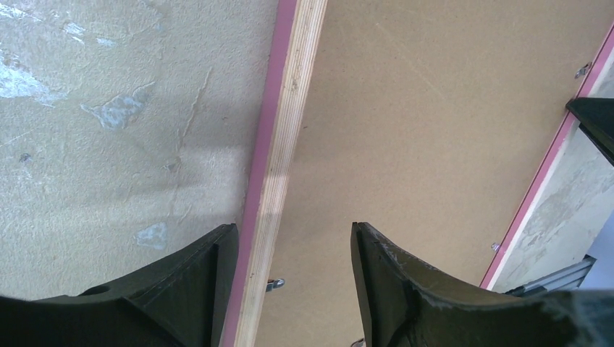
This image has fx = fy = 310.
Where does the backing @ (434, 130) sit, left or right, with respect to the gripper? right
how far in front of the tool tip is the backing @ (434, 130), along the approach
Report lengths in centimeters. 10.4
